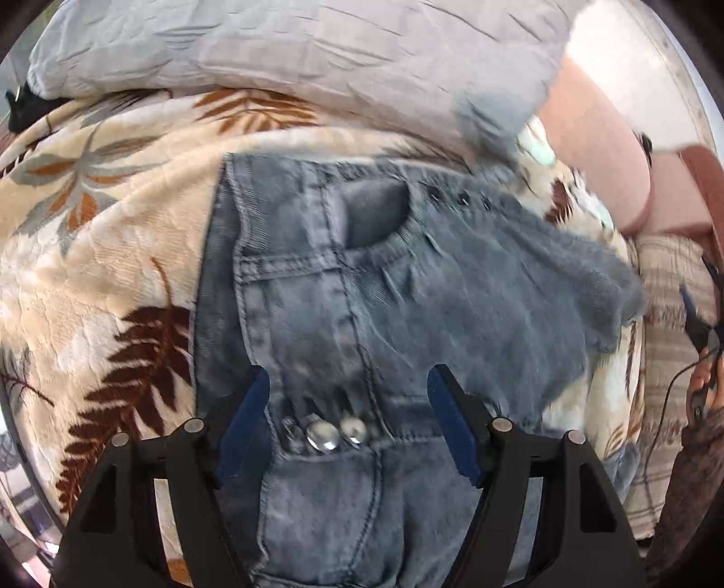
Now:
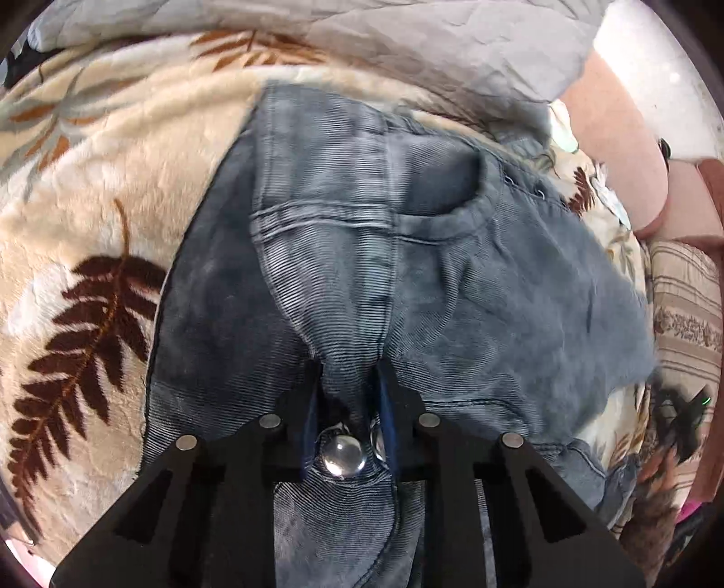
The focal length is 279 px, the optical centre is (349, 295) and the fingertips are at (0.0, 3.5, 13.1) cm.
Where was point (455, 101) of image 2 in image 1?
[433, 142]
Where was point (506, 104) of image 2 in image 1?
[475, 141]
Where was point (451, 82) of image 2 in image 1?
[425, 128]
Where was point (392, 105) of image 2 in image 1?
[371, 155]
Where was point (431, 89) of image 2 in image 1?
[411, 133]
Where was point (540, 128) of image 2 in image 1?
[507, 156]
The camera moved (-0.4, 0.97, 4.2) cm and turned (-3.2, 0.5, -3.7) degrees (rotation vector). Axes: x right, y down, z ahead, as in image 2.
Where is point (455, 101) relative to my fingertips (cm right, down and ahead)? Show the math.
Match in image 1: (433, 142)
Lens distortion: too large to triangulate
Depth ≈ 17.8 cm
Right of the camera ≈ 8.9 cm
Down from the camera ≈ -16.1 cm
Offset = (right, down, depth) − fingertips = (8.9, -16.1, 17.8) − (0.0, 3.5, 13.1) = (8.9, -19.6, 4.7) cm
Between the fingers? no
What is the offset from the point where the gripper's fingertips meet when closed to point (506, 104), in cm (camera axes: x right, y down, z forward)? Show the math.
Match in image 1: (475, 141)
Lens distortion: too large to triangulate
Depth ≈ 15.8 cm
Right of the camera ≈ 12.7 cm
Down from the camera ≈ -15.5 cm
Offset = (right, down, depth) − fingertips = (12.7, -15.5, 15.8) − (0.0, 3.5, 13.1) = (12.7, -19.0, 2.7) cm
Between the fingers? no
